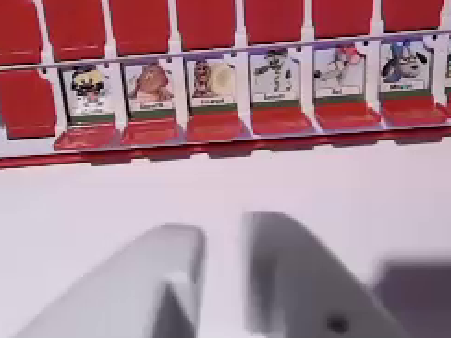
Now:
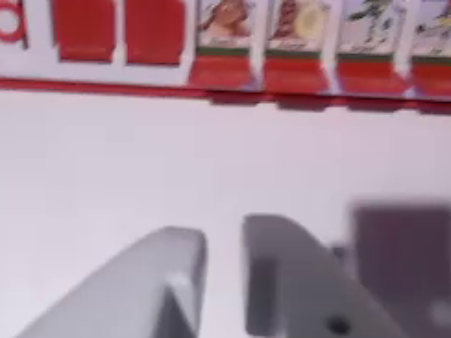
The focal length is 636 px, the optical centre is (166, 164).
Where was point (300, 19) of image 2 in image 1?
[213, 78]
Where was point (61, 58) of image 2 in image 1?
[10, 136]
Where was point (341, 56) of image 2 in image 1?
[254, 105]
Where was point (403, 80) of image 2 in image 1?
[311, 119]
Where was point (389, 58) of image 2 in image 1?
[296, 102]
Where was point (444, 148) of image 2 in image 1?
[357, 175]
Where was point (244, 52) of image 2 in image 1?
[171, 112]
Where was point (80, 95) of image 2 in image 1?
[31, 168]
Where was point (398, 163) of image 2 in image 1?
[319, 193]
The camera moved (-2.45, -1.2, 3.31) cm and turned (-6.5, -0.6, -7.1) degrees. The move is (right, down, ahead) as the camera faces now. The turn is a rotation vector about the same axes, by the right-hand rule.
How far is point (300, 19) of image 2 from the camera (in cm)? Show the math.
In image 1: (213, 78)
Lens distortion: small
Without the rotation = (213, 78) rotated by (6.5, 0.6, 7.1) degrees = (236, 10)
Parallax in x = 236 - 300 = -64 px
Pixels from centre = 236 - 166 = 70 px
Depth = (focal length * move right - pixels from centre * move ahead) / parallax = (636 * (-2.45) - 70 * 3.31) / (-64) = (-1558.2 - 231.7) / (-64) = -1789.9 / (-64) = 28.0 cm
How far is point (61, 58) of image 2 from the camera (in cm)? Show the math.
In image 1: (10, 136)
Lens distortion: small
Without the rotation = (10, 136) rotated by (6.5, 0.6, 7.1) degrees = (24, 44)
Parallax in x = 24 - 61 = -37 px
Pixels from centre = 24 - 166 = -142 px
Depth = (focal length * move right - pixels from centre * move ahead) / parallax = (636 * (-2.45) - (-142) * 3.31) / (-37) = (-1558.2 - (-470.02)) / (-37) = -1088.18 / (-37) = 29.4 cm
